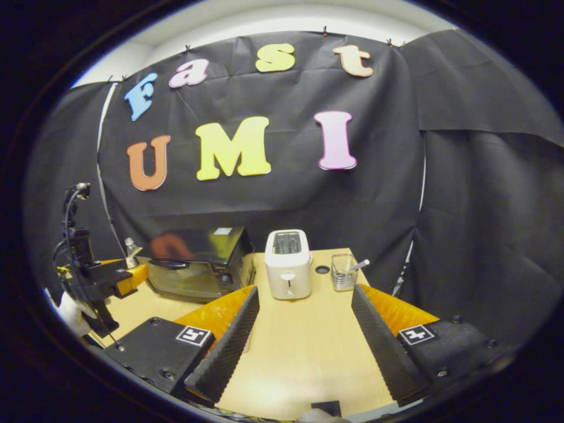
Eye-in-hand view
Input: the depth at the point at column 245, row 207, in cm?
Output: Roughly 86.2 cm.
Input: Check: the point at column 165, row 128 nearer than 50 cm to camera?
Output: No.
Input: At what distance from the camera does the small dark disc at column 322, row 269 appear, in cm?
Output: Roughly 65.5 cm.
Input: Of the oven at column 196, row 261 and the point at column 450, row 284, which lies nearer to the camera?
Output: The oven at column 196, row 261.
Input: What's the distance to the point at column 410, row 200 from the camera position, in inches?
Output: Roughly 31.4 in.
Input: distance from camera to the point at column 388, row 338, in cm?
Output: Roughly 5.9 cm.
